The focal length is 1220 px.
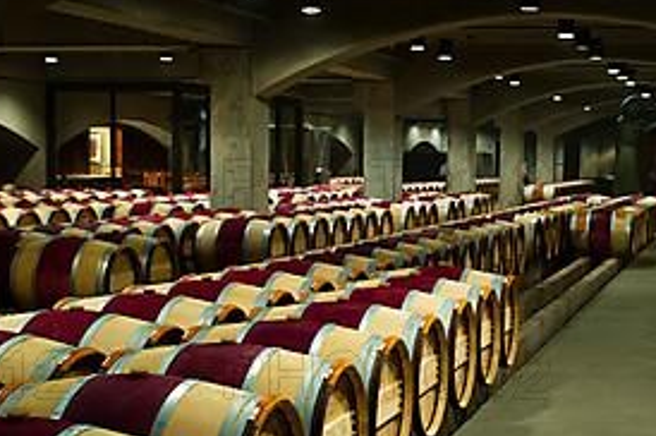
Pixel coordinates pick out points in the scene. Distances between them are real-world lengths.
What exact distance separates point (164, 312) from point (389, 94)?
18.5m

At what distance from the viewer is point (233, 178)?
56.3 ft

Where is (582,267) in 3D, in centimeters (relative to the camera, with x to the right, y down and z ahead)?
(361, 69, 1712)

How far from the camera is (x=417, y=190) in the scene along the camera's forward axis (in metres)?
33.5

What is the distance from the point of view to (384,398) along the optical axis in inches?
231

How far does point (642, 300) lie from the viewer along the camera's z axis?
47.8ft

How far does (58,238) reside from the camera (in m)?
10.7

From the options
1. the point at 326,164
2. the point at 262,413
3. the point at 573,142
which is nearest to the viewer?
the point at 262,413

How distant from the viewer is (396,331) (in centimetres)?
636

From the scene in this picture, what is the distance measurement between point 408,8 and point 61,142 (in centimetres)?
1707

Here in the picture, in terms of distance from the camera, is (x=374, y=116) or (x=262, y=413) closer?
(x=262, y=413)

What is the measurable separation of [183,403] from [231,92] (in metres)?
13.4

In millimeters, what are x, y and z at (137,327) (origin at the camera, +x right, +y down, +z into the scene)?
(-903, 522, 5973)

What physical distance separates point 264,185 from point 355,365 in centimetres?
1212

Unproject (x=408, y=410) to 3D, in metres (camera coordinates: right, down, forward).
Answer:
(0.40, 0.96, 6.10)

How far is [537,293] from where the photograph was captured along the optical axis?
44.8 ft

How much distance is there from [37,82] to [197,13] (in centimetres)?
1213

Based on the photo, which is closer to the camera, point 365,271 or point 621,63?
point 365,271

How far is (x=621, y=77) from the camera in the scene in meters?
28.3

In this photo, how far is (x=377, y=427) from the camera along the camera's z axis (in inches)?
219

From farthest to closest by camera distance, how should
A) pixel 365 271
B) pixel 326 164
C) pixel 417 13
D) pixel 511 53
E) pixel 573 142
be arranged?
pixel 573 142 → pixel 326 164 → pixel 511 53 → pixel 417 13 → pixel 365 271

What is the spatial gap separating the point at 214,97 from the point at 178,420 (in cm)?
1353

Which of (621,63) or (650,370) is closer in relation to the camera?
(650,370)
